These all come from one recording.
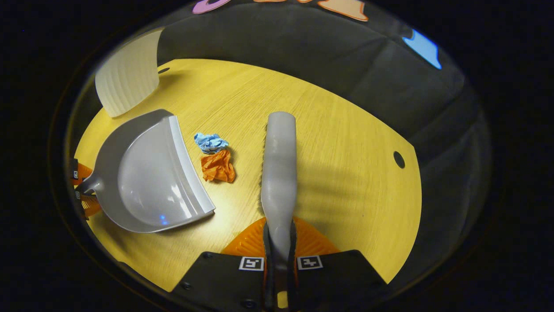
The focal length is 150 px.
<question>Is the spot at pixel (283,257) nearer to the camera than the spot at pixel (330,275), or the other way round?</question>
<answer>the spot at pixel (330,275)</answer>
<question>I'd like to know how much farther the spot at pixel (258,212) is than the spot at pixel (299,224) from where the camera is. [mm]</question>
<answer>35 mm</answer>
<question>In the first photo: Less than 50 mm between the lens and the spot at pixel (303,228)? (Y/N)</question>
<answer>N</answer>
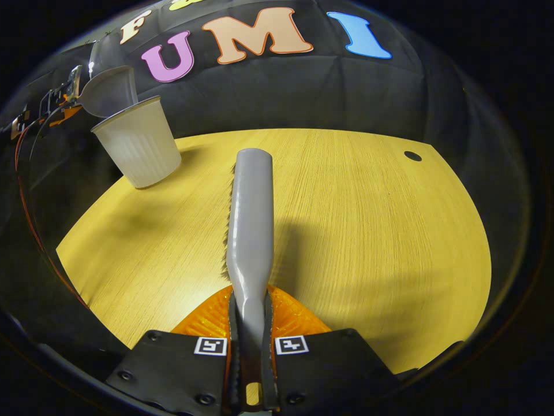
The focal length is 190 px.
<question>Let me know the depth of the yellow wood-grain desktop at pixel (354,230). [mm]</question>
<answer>236 mm</answer>
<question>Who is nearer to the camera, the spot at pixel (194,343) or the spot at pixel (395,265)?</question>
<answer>the spot at pixel (194,343)</answer>
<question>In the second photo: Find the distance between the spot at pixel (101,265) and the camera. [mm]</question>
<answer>207 mm</answer>
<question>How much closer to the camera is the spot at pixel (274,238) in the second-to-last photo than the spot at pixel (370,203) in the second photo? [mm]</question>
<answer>179 mm</answer>
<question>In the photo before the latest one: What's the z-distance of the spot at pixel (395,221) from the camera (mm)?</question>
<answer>167 mm</answer>
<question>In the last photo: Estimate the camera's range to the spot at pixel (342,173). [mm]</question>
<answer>334 mm</answer>
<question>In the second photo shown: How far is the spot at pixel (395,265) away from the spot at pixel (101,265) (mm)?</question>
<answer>453 mm</answer>
